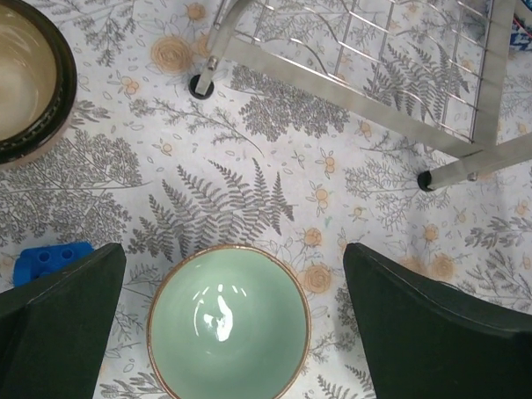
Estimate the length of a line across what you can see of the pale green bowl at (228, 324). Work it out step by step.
Physical size ≈ 11.9 cm
Edge pixels: (148, 325), (309, 325)
Size in pixels = 309 - 148 = 161 px
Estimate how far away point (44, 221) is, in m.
0.31
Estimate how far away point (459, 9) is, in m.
0.48
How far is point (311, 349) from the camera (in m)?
0.35
